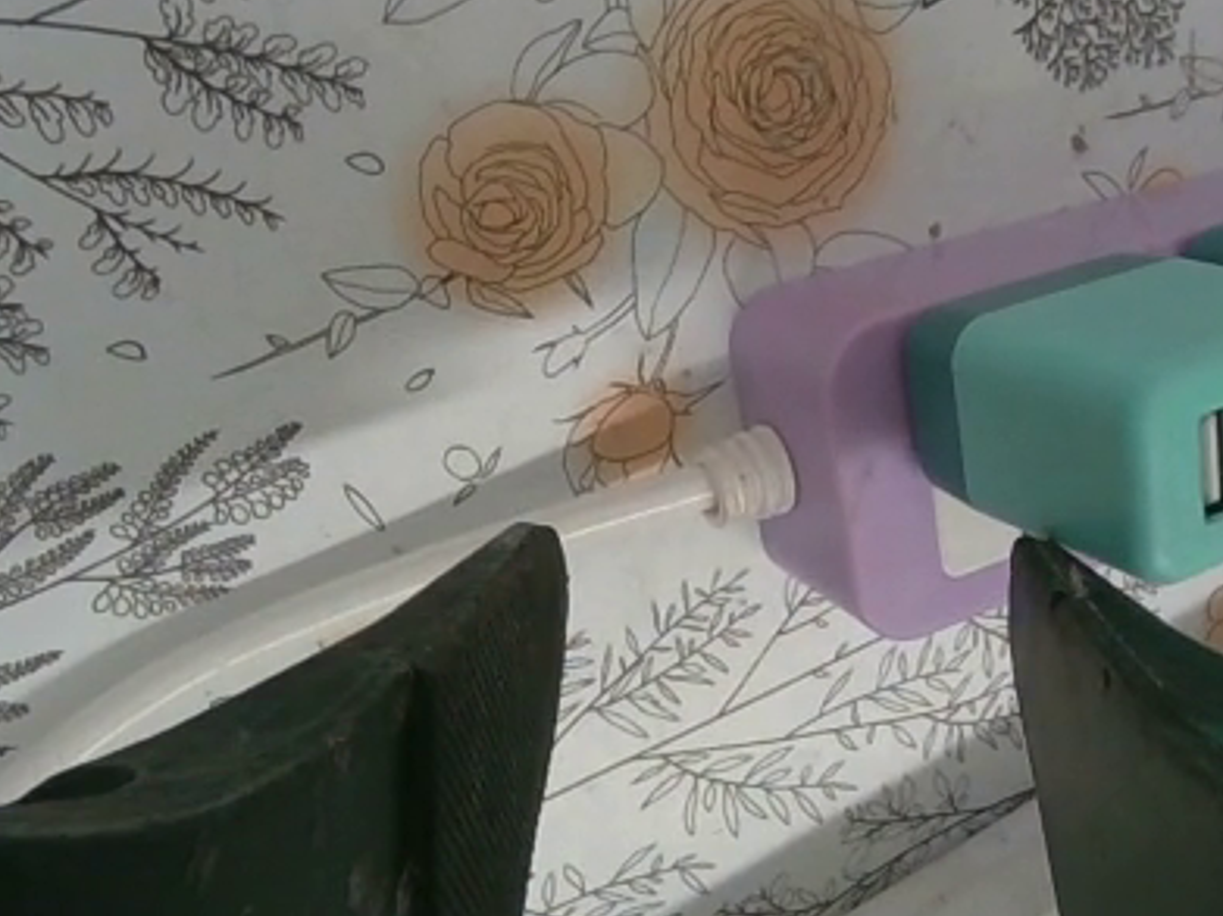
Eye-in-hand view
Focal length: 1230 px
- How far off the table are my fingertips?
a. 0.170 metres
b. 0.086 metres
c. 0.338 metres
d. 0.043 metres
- d. 0.043 metres
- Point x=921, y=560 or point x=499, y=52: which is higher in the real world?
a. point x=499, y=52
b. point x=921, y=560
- b. point x=921, y=560
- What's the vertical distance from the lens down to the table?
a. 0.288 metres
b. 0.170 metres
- b. 0.170 metres
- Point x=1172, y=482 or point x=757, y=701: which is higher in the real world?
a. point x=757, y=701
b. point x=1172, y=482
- b. point x=1172, y=482
